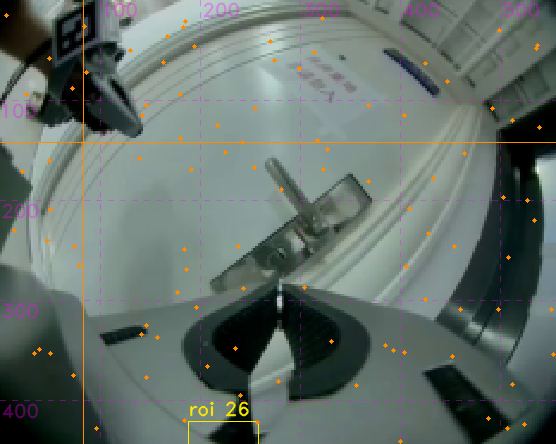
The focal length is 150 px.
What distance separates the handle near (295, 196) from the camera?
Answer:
about 0.205 meters
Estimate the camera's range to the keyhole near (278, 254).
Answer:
about 0.256 meters
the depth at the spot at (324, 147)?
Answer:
about 0.278 meters
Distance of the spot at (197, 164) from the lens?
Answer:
about 0.277 meters
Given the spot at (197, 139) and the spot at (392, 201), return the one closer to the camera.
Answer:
the spot at (392, 201)
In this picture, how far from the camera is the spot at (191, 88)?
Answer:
about 0.292 meters
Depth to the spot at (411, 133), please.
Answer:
about 0.279 meters
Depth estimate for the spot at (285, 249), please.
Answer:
about 0.257 meters
